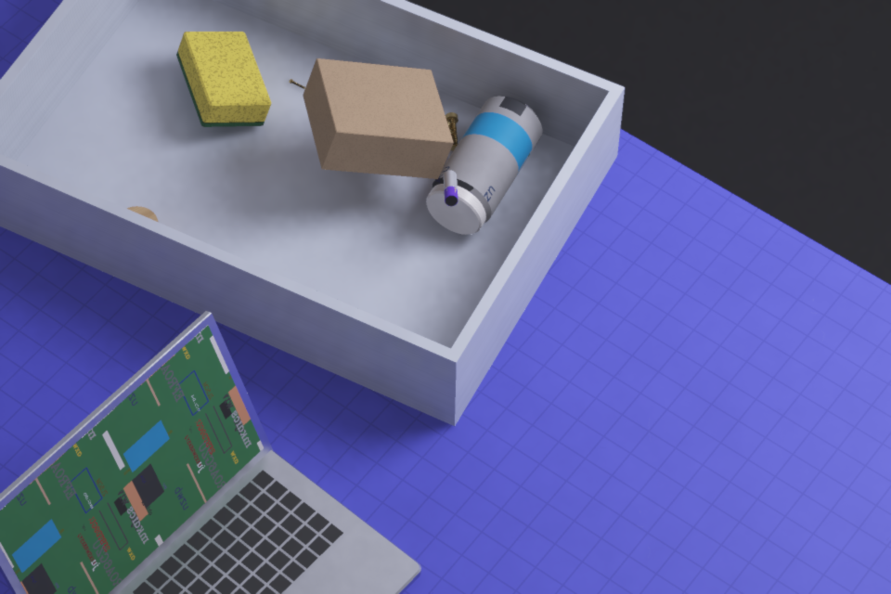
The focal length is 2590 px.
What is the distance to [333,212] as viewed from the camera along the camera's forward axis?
2836 mm

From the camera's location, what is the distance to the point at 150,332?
2.75 m

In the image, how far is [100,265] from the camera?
109.59 inches

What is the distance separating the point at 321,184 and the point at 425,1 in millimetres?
1245

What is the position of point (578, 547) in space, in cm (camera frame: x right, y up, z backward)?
(13.4, -25.1, -260.4)

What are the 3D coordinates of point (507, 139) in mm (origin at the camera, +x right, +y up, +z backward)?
(67, 171, -2809)

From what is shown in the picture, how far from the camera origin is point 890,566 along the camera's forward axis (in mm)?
2595

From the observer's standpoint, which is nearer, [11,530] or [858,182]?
[11,530]

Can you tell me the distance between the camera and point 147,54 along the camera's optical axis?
296.1cm

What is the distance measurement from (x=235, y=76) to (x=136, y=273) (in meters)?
0.27

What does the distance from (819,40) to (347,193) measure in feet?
4.53

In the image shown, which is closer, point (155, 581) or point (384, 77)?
point (155, 581)

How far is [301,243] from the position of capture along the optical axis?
9.223ft

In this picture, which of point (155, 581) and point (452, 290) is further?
point (452, 290)

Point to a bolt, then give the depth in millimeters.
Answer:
(452, 126), 2891 millimeters

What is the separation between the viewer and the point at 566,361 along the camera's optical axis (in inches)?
107.53

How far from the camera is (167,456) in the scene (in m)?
2.55

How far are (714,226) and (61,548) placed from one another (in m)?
0.81

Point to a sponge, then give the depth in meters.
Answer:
(223,79), 2.868 meters
